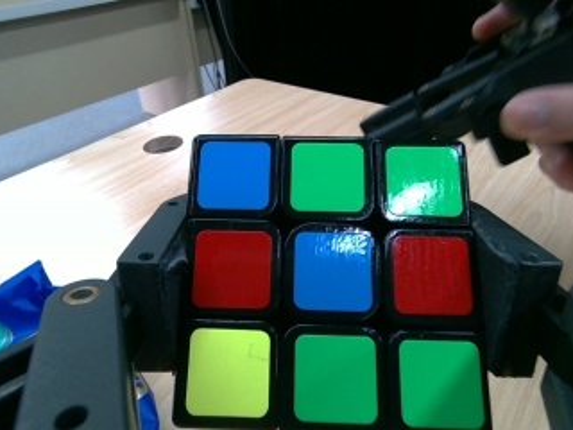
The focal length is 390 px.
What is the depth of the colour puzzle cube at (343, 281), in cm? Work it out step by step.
True size ≈ 6.2 cm
Endpoints: (190, 281), (475, 281)
Size in pixels = 475 − 190 = 285 px
Depth = focal length × true size / size in pixels = 390 × 6.2 / 285 = 8.5 cm
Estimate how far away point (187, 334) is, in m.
0.083
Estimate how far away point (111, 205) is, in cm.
38.0
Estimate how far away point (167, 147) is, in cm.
47.4
